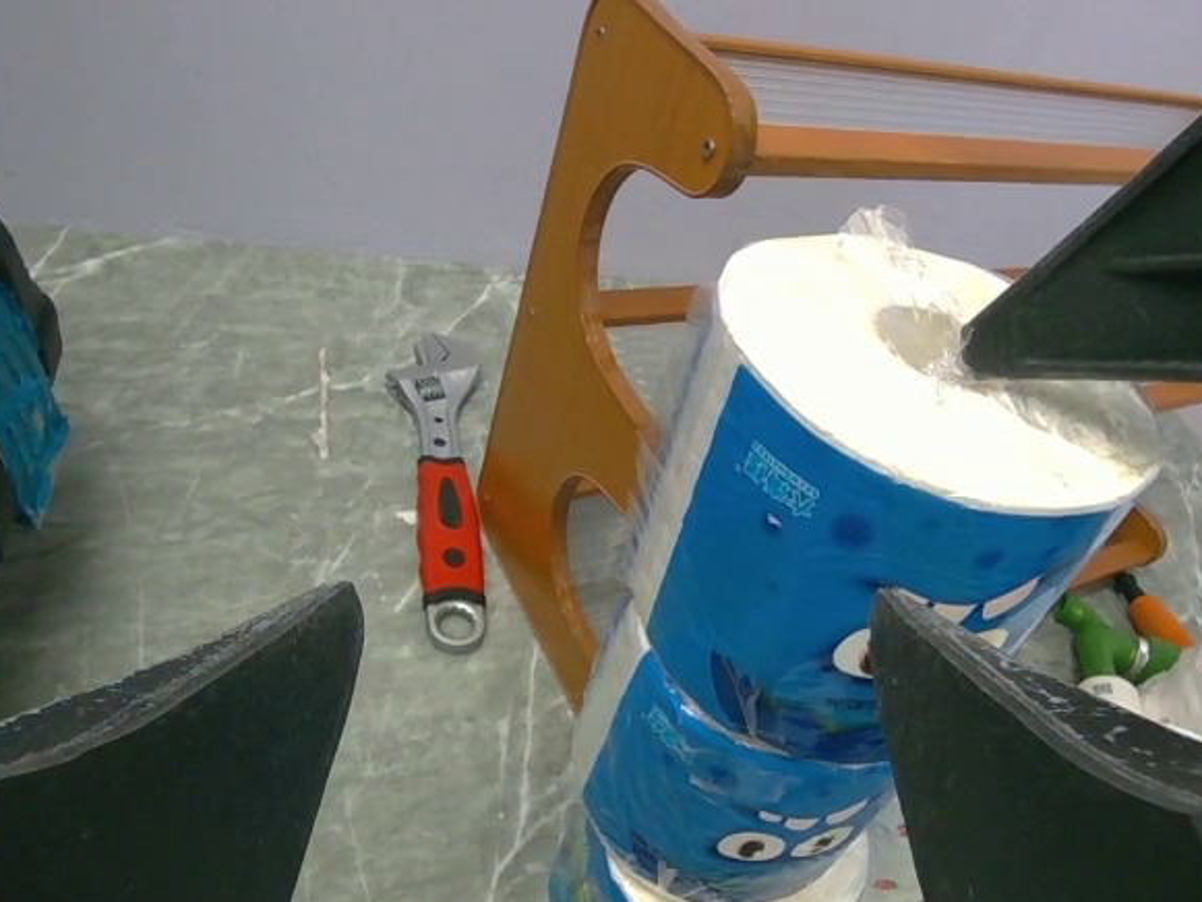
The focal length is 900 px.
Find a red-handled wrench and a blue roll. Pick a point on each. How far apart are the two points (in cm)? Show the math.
Red-handled wrench: at (433, 383), depth ≈ 59.6 cm
Blue roll: at (731, 818), depth ≈ 26.9 cm
Offset across the image ≈ 24.2 cm
Depth offset = 59.6 - 26.9 = 32.7 cm
Total distance = √(offset across the image² + depth offset²) = √(24.2² + 32.7²) = 40.7 cm
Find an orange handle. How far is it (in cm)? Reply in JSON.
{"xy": [452, 557], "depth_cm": 50.7}
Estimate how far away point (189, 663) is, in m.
0.105
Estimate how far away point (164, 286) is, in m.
0.604
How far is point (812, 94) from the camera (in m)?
0.365
